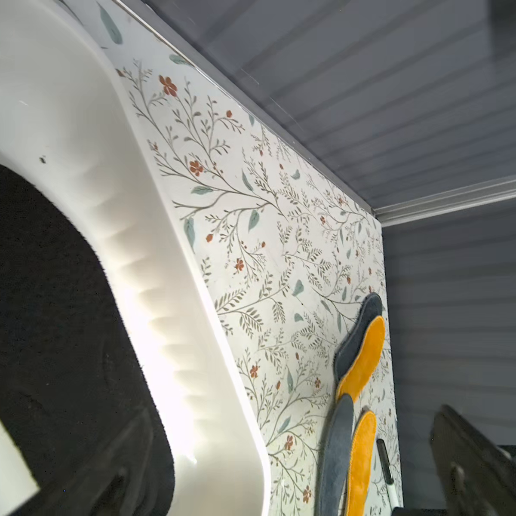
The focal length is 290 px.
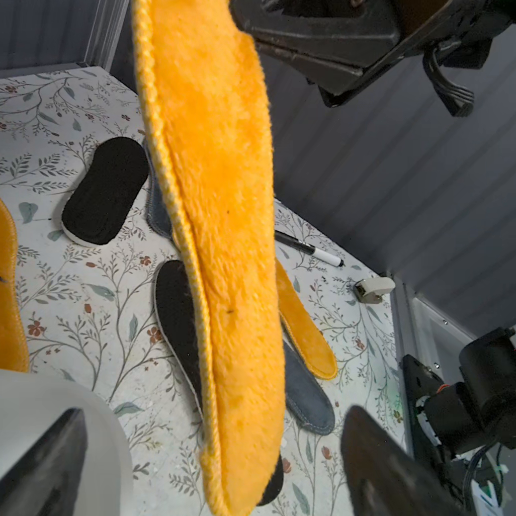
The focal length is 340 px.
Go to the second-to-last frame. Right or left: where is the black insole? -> Left.
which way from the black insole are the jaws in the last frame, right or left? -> Right.
